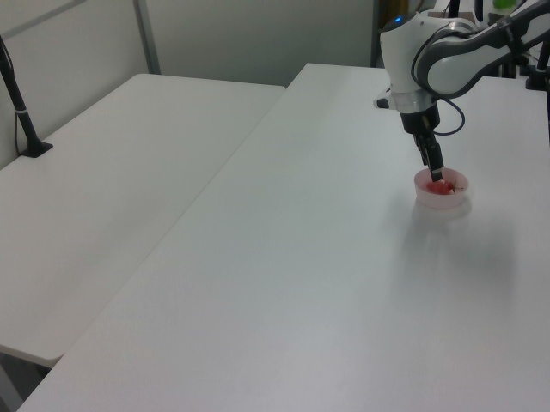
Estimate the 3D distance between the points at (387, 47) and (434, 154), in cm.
24.0
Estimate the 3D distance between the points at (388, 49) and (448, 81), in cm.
15.0
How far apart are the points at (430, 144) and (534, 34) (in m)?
0.300
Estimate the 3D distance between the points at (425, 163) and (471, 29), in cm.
33.6
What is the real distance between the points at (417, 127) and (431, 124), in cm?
3.0
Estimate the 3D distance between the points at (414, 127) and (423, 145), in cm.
5.3
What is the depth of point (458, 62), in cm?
87.2
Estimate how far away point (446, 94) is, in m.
0.912
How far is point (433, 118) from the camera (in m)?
1.062
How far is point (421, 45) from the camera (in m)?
0.975
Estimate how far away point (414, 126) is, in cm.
107.1
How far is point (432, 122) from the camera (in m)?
1.066
